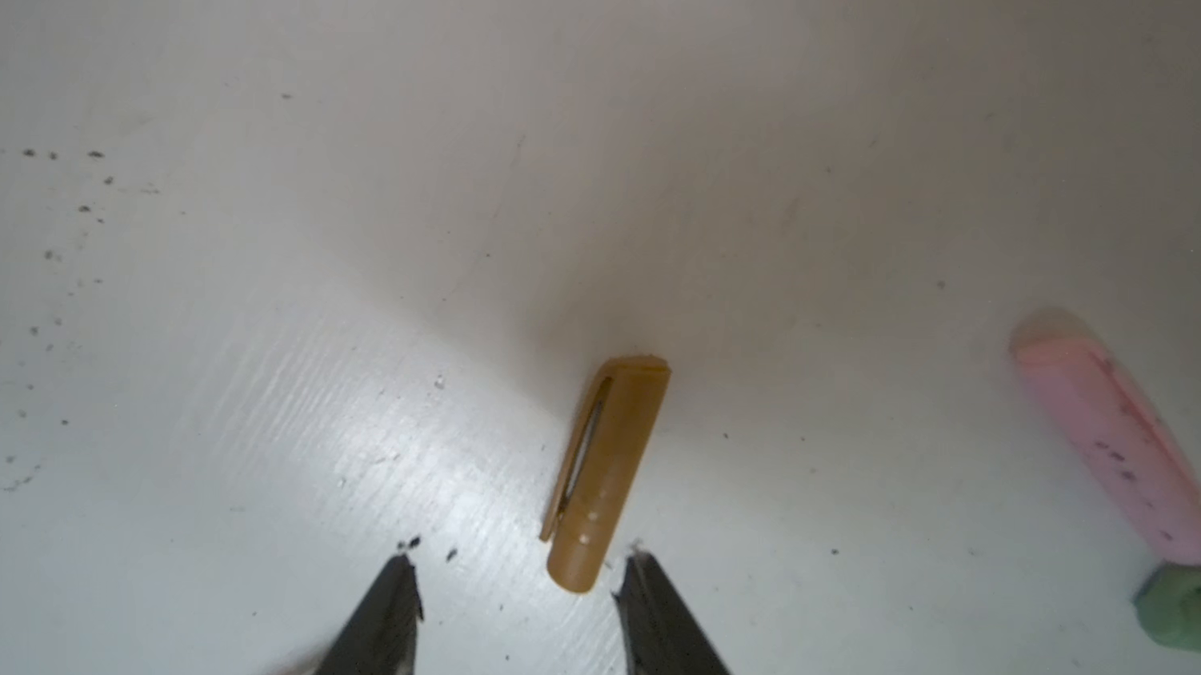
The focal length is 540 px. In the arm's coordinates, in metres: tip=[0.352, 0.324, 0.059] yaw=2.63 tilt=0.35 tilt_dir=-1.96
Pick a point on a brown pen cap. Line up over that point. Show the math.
Brown pen cap: at (616, 419)
Going straight down, the gripper lands at: (523, 462)
Error right in the image ≈ 0.022 m
Error up in the image ≈ 0.016 m
Image right, in the arm's axes = (cos(yaw), sin(yaw)) = (cos(2.63), sin(2.63)) = (-0.872, 0.490)
Image up, in the arm's axes = (-sin(yaw), cos(yaw)) = (-0.490, -0.872)
Move = error right · image right + error up · image up = 0.022 · (-0.872, 0.490) + 0.016 · (-0.490, -0.872) = (-0.027, -0.003) m
Target = tip + move = (0.352, 0.324) + (-0.027, -0.003) = (0.325, 0.321) m
Distance to move = √((-0.027)² + (-0.003)²) = 0.027 m
Lined up already (within 0.02 m)? 0.027 ≥ 0.02, so no
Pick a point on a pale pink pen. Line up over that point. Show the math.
Pale pink pen: at (1090, 399)
Going straight down, the gripper lands at: (523, 462)
Error right in the image ≈ 0.124 m
Error up in the image ≈ 0.024 m
Image right, in the arm's axes = (cos(yaw), sin(yaw)) = (cos(2.63), sin(2.63)) = (-0.872, 0.490)
Image up, in the arm's axes = (-sin(yaw), cos(yaw)) = (-0.490, -0.872)
Move = error right · image right + error up · image up = 0.124 · (-0.872, 0.490) + 0.024 · (-0.490, -0.872) = (-0.120, 0.040) m
Target = tip + move = (0.352, 0.324) + (-0.120, 0.040) = (0.232, 0.364) m
Distance to move = √((-0.120)² + 0.040²) = 0.126 m
Lined up already (within 0.02 m)? 0.126 ≥ 0.02, so no
